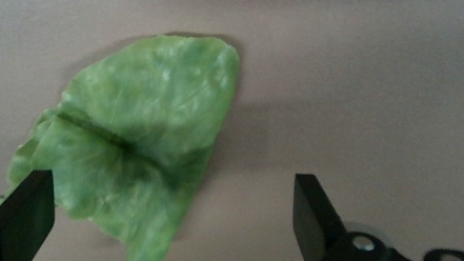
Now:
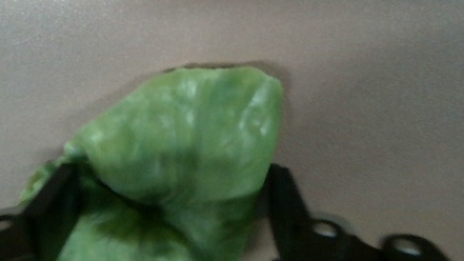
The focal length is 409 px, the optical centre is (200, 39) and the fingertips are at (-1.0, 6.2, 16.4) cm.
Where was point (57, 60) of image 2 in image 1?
[73, 22]
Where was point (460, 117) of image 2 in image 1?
[373, 92]
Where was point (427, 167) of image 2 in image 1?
[347, 128]
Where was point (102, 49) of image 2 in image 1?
[110, 17]
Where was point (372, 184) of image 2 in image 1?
[306, 138]
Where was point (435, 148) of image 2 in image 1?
[354, 114]
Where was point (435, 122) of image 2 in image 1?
[355, 94]
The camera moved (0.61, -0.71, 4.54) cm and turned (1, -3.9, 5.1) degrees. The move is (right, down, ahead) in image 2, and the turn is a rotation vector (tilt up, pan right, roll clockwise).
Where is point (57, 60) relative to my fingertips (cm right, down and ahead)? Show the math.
Same point in image 1: (73, 22)
Lens distortion: small
Without the rotation = (73, 22) rotated by (-1, 3.9, -5.1) degrees = (102, 39)
Shift in x = 102 - 57 = 45 px
Pixels from centre = 102 - 200 = -98 px
Depth = (focal length * move right - pixels from centre * move ahead) / shift = (409 * 0.61 - (-98) * 4.54) / 45 = (249.49 - (-444.92)) / 45 = 694.41 / 45 = 15.4 cm
Right of the camera = (x - centre x) * depth / focal length = (57 - 200) * 15.4 / 409 = -5.4 cm
Down from the camera = (y - centre y) * depth / focal length = (60 - 39) * 15.4 / 409 = 0.8 cm
Offset = (right, down, depth) - fingertips = (-5.4, 0.8, 15.4) - (-1.0, 6.2, 16.4) = (-4.4, -5.4, -1.0) cm
Between the fingers? no
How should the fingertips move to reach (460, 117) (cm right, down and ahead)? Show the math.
Same point in image 1: (373, 92)
Lens distortion: small
Without the rotation = (373, 92) rotated by (-1, 3.9, -5.1) degrees = (412, 84)
Shift in x = 412 - 460 = -48 px
Pixels from centre = 412 - 200 = 212 px
Depth = (focal length * move right - pixels from centre * move ahead) / shift = (409 * 0.61 - 212 * 4.54) / (-48) = (249.49 - 962.48) / (-48) = -712.99 / (-48) = 14.9 cm
Right of the camera = (x - centre x) * depth / focal length = (460 - 200) * 14.9 / 409 = 9.5 cm
Down from the camera = (y - centre y) * depth / focal length = (117 - 39) * 14.9 / 409 = 2.8 cm
Offset = (right, down, depth) - fingertips = (9.5, 2.8, 14.9) - (-1.0, 6.2, 16.4) = (10.5, -3.4, -1.5) cm
Between the fingers? no
